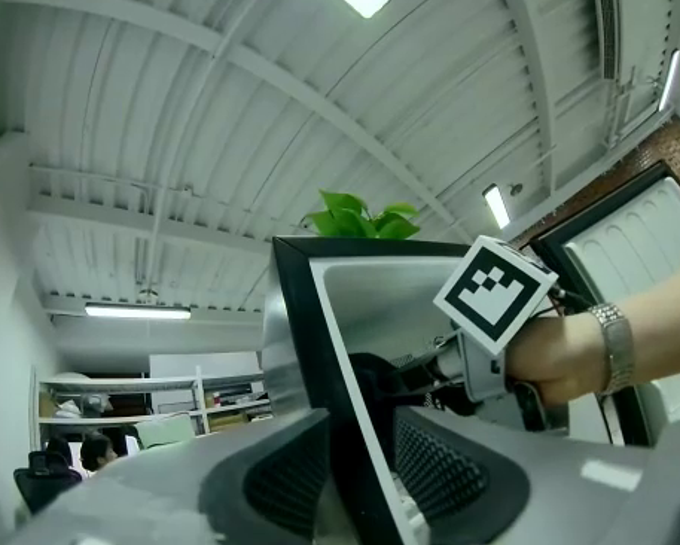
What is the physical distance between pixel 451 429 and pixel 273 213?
2414 millimetres

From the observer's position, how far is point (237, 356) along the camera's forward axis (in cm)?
391.9

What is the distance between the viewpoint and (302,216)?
7.947 ft

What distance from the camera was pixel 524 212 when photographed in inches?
132.74

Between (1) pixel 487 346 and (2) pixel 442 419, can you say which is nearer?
(2) pixel 442 419

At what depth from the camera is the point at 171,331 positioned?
313.5cm

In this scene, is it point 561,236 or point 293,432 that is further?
point 561,236

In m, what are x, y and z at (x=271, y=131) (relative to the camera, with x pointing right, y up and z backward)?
(-0.536, 1.095, -1.599)

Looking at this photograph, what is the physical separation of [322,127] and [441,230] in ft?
7.937

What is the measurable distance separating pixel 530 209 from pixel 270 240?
4375 mm

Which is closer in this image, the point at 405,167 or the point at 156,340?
the point at 405,167

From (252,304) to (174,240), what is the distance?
1.899 m

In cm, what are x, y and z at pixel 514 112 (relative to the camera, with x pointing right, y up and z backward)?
(179.9, 177.0, -176.0)

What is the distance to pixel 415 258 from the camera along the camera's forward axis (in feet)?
0.666

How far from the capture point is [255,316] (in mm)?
3756

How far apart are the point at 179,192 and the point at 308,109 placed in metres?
1.261

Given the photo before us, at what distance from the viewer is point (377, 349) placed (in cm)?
36.4

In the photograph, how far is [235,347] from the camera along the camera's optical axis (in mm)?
3754

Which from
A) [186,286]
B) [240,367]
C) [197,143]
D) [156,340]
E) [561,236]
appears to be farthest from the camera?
[240,367]

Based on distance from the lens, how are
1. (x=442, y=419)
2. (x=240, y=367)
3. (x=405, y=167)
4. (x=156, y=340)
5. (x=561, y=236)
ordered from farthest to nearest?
(x=240, y=367), (x=156, y=340), (x=405, y=167), (x=561, y=236), (x=442, y=419)

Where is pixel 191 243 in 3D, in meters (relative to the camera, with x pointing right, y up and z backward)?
(-1.428, 0.299, -1.981)

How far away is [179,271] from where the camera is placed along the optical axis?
2.458 meters

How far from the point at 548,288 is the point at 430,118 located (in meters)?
2.282
